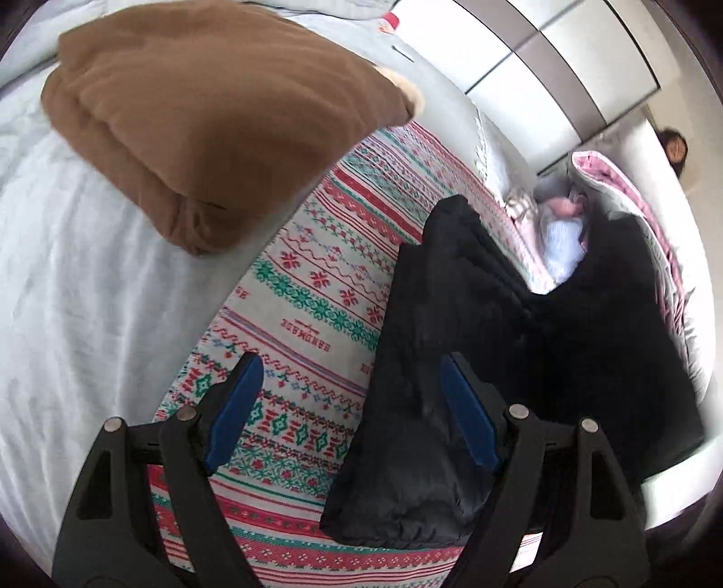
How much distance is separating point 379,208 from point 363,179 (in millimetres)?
42

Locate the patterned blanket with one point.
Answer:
(298, 290)

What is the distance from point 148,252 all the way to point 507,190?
795 mm

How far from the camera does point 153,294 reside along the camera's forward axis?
0.139 m

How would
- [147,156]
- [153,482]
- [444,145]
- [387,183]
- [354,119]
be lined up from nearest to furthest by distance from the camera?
1. [153,482]
2. [147,156]
3. [354,119]
4. [387,183]
5. [444,145]

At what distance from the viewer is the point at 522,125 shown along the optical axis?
57.02 inches

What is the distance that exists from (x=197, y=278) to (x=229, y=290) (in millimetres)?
24

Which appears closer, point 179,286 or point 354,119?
point 179,286

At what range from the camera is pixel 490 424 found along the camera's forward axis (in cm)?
7.2

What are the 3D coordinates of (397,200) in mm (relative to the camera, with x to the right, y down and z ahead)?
(56, -111, 338)

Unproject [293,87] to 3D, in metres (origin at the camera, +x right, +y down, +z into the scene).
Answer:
(-0.045, -0.151, 0.166)

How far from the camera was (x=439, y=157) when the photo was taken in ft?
1.574

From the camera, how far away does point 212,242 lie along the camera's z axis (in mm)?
167

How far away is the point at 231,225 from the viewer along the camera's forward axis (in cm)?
17.3

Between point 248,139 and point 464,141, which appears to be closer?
point 248,139

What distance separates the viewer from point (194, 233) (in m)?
0.158

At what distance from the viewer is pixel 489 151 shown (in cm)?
70.6

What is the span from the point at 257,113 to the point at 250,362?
6.01 inches
